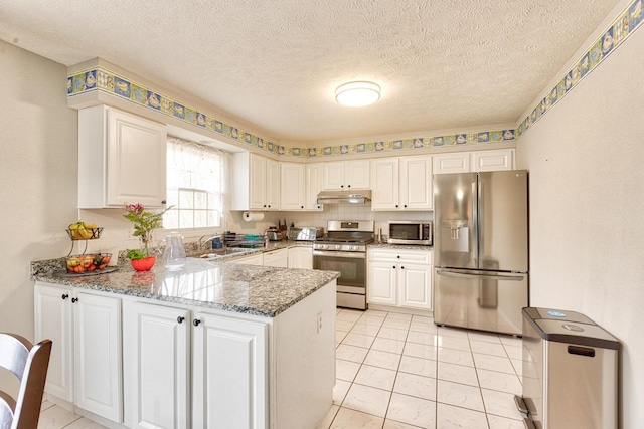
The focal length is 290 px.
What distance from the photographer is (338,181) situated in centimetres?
438

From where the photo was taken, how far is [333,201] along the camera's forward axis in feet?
14.1

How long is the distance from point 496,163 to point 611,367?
262 centimetres

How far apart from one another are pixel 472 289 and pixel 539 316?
1.43 meters

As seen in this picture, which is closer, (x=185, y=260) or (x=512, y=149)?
(x=185, y=260)

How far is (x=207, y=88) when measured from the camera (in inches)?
103

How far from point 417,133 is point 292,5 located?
9.18 ft

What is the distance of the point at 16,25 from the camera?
175cm

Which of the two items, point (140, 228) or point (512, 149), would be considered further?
point (512, 149)

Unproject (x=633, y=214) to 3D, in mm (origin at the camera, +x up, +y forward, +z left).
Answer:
(0, 1405, -1502)

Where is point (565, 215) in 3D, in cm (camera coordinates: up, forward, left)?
(-1, 215, -179)

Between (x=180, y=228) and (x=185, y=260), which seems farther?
(x=180, y=228)

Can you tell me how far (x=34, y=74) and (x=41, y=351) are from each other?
7.45 ft

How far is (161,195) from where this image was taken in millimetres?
2576

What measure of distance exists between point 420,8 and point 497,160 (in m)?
2.60

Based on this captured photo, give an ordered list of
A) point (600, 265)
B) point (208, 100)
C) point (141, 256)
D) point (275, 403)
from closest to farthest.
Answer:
point (275, 403) → point (600, 265) → point (141, 256) → point (208, 100)

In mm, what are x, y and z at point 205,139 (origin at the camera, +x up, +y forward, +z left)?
(824, 3180, 1268)

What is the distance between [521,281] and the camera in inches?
120

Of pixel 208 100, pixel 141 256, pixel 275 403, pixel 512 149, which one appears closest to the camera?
pixel 275 403

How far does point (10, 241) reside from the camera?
75.0 inches

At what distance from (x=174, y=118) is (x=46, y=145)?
0.94 m

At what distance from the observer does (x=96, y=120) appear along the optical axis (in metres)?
2.18

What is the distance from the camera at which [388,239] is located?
4.07 metres
